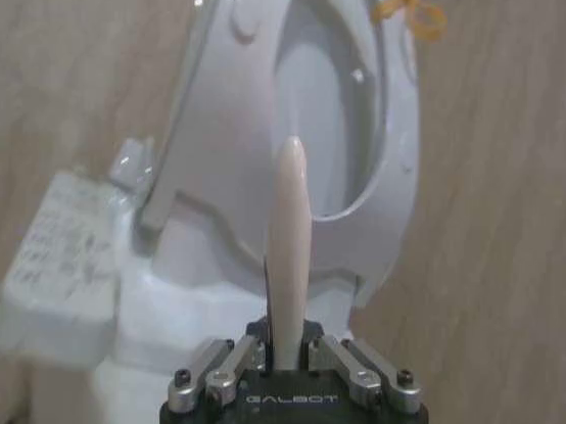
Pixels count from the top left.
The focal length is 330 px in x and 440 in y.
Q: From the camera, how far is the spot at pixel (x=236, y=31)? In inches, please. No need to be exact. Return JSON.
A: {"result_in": 14}
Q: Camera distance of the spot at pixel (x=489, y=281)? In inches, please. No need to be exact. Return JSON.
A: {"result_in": 28}
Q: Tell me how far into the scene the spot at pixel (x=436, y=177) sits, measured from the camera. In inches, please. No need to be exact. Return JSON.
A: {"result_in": 34}
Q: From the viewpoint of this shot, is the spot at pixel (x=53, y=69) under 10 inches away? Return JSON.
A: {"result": false}
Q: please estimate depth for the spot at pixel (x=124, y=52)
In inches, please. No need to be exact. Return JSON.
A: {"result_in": 25}
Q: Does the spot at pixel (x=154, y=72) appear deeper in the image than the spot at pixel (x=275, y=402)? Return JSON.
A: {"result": true}
